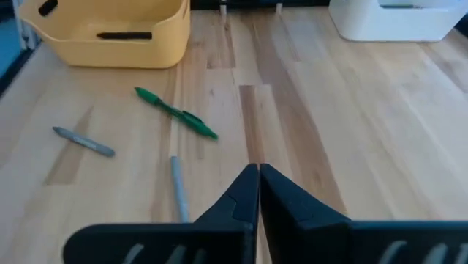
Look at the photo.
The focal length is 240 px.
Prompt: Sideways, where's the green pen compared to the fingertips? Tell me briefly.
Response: Maybe 8.8 cm left.

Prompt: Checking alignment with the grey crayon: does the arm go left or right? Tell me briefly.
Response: I'd say left.

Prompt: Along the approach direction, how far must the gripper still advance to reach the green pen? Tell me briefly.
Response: 18.5 cm more.

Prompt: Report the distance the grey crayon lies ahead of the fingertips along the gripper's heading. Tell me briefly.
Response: The grey crayon is 14.8 cm ahead.

